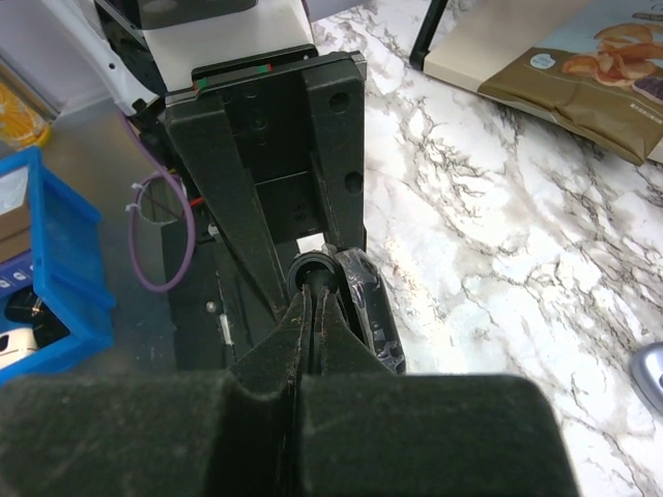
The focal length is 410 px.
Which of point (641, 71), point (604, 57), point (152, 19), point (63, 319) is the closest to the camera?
point (152, 19)

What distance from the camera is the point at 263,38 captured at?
151mm

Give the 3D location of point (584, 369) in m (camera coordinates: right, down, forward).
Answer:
(0.221, 0.105, 0.355)

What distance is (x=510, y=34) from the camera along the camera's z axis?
1.720 feet

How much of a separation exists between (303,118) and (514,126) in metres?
0.41

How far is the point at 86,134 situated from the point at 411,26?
0.53m

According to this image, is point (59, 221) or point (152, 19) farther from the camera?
point (59, 221)

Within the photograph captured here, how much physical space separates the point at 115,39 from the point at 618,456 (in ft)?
1.58

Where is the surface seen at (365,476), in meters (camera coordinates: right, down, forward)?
(0.002, 0.016, 0.029)

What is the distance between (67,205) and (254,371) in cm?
51.5

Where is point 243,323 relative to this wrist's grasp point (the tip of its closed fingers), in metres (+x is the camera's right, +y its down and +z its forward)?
(-0.091, 0.058, 0.286)

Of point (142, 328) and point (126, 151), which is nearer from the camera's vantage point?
point (142, 328)

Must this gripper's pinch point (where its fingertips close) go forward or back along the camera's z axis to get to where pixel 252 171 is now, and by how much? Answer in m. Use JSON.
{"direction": "forward", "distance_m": 0.031}

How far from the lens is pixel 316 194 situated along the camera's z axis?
191 mm

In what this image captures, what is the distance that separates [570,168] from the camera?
450 mm

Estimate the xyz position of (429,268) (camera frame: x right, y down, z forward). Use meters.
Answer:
(0.100, 0.019, 0.427)

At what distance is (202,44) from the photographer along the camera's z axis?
0.15m

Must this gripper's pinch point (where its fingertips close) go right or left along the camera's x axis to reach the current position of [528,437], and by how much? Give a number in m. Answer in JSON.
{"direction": "right", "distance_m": 0.021}

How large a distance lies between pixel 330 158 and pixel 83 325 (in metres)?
0.35

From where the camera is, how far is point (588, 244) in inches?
15.99

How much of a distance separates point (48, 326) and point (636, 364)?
1.833 ft

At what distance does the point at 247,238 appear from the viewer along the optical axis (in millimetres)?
164

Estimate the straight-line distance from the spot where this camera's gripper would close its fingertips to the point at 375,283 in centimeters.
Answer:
2.3

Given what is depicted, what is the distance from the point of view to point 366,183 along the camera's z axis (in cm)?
49.3

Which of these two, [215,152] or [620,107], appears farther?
[620,107]

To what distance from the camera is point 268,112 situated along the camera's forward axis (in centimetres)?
15.8

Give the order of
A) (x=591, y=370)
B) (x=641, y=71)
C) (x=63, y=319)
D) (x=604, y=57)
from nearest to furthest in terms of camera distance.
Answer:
(x=591, y=370) → (x=63, y=319) → (x=641, y=71) → (x=604, y=57)
